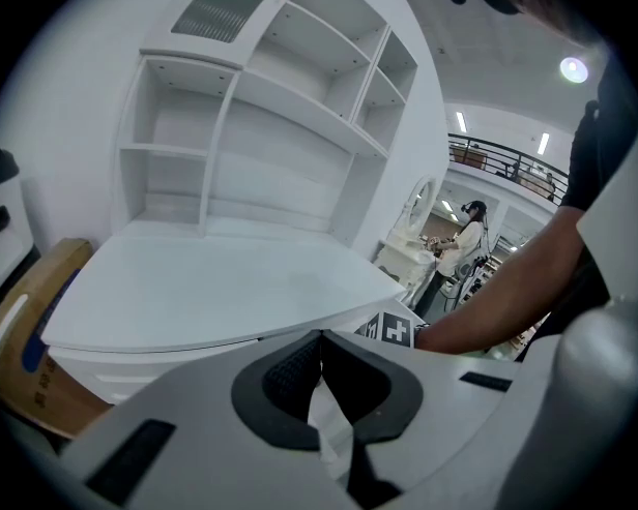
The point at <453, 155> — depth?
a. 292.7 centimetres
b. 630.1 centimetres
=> a
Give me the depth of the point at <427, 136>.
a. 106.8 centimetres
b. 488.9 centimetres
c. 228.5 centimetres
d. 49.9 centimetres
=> a
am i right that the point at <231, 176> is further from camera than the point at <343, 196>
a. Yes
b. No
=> b
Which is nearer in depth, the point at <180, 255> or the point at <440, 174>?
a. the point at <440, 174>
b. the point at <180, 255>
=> b
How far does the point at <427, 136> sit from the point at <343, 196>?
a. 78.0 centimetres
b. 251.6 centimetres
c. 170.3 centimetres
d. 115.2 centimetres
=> d
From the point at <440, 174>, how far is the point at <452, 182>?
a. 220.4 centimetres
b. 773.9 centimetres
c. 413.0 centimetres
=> a
